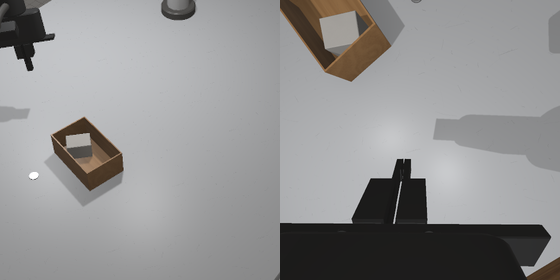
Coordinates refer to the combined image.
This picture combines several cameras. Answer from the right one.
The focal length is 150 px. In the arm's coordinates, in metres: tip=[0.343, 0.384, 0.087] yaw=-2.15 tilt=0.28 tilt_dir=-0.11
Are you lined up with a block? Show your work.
Block: pixel (341, 31)
Where the gripper would land: (420, 141)
Gap right in the picture ≈ -0.094 m
Gap up in the picture ≈ 0.140 m
Picture right, in the arm's axes = (cos(yaw), sin(yaw)) = (cos(-2.15), sin(-2.15)) = (-0.547, -0.837)
Picture up, in the arm's axes = (-sin(yaw), cos(yaw)) = (0.837, -0.547)
Move = gap right × picture right + gap up × picture up = -0.094 × (-0.547, -0.837) + 0.140 × (0.837, -0.547) = (0.169, 0.002) m
Goal = tip + move = (0.343, 0.384) + (0.169, 0.002) = (0.512, 0.386) m
Distance to move = √(0.169² + 0.002²) = 0.169 m
Lined up (within 0.02 m)? 0.169 ≥ 0.02, so no
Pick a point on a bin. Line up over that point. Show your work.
Bin: pixel (312, 37)
Where the gripper would land: (420, 141)
Gap right in the picture ≈ -0.143 m
Gap up in the picture ≈ 0.140 m
Picture right, in the arm's axes = (cos(yaw), sin(yaw)) = (cos(-2.15), sin(-2.15)) = (-0.547, -0.837)
Picture up, in the arm's axes = (-sin(yaw), cos(yaw)) = (0.837, -0.547)
Move = gap right × picture right + gap up × picture up = -0.143 × (-0.547, -0.837) + 0.140 × (0.837, -0.547) = (0.195, 0.043) m
Goal = tip + move = (0.343, 0.384) + (0.195, 0.043) = (0.538, 0.427) m
Distance to move = √(0.195² + 0.043²) = 0.200 m
Lined up before moving (within 0.02 m)? 0.200 ≥ 0.02, so no
